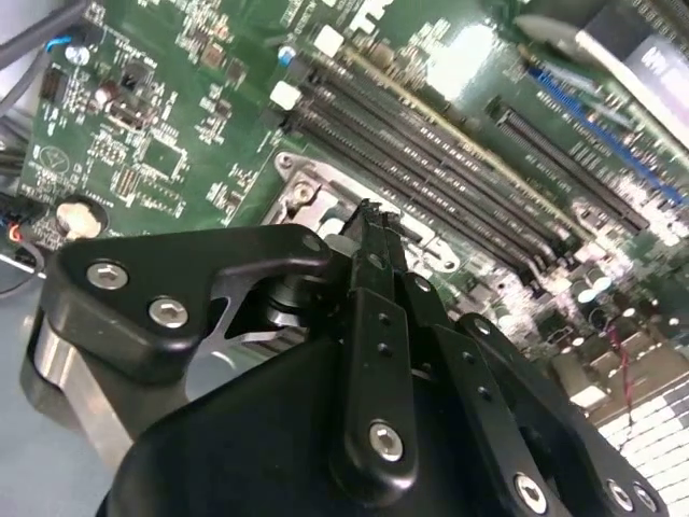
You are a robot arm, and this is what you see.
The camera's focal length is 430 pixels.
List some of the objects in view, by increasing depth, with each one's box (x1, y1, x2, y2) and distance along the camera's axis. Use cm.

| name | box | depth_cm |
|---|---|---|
| black cable | [0, 0, 90, 70] | 13.1 |
| black RAM slot | [489, 101, 649, 235] | 16.3 |
| black RAM slot | [317, 67, 568, 256] | 17.0 |
| green circuit board | [20, 0, 689, 290] | 17.7 |
| black RAM slot | [314, 93, 554, 273] | 17.8 |
| black RAM slot | [294, 112, 534, 283] | 17.8 |
| red wire | [9, 224, 22, 242] | 18.6 |
| black cable | [0, 240, 45, 301] | 19.7 |
| red wire | [607, 326, 634, 451] | 22.2 |

